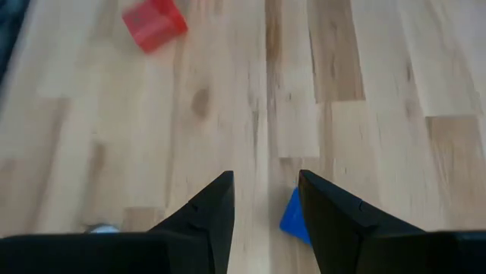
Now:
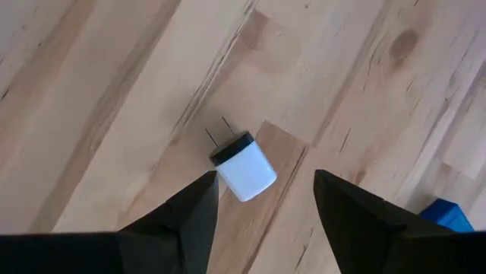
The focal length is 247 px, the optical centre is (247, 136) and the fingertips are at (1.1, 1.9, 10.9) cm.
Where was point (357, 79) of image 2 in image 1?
[179, 137]
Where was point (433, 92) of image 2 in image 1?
[239, 114]
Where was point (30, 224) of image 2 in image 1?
out of view
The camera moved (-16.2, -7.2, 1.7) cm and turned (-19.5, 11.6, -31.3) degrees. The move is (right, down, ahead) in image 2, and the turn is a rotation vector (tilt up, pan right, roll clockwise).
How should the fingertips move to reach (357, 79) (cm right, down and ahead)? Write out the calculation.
In image 1: (179, 137)
Lens distortion: small
With the camera's turn undone = (179, 137) rotated by (19.5, -11.6, 31.3) degrees = (151, -8)
Parallax in x = 151 - 357 = -206 px
Pixels from centre = 151 - 247 = -96 px
Depth = (focal length * move right - pixels from centre * move ahead) / parallax = (247 * (-16.2) - (-96) * 1.7) / (-206) = (-4001.4 - (-163.2)) / (-206) = -3838.2 / (-206) = 18.6 cm
Right of the camera = (x - centre x) * depth / focal length = (357 - 247) * 18.6 / 247 = 8.3 cm
Down from the camera = (y - centre y) * depth / focal length = (79 - 136) * 18.6 / 247 = -4.3 cm
Offset = (right, down, depth) - fingertips = (8.3, -4.3, 18.6) - (1.1, 1.9, 10.9) = (7.2, -6.2, 7.7) cm
If I closed now, would that point be between the fingertips? no
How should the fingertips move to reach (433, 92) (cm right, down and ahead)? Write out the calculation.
In image 1: (239, 114)
Lens distortion: small
With the camera's turn undone = (239, 114) rotated by (19.5, -11.6, 31.3) degrees = (226, 10)
Parallax in x = 226 - 433 = -207 px
Pixels from centre = 226 - 247 = -21 px
Depth = (focal length * move right - pixels from centre * move ahead) / parallax = (247 * (-16.2) - (-21) * 1.7) / (-207) = (-4001.4 - (-35.7)) / (-207) = -3965.7 / (-207) = 19.2 cm
Right of the camera ≈ 14.6 cm
Down from the camera ≈ -3.5 cm
Offset = (right, down, depth) - fingertips = (14.6, -3.5, 19.2) - (1.1, 1.9, 10.9) = (13.5, -5.4, 8.3) cm
If I closed now, would that point be between the fingertips? no
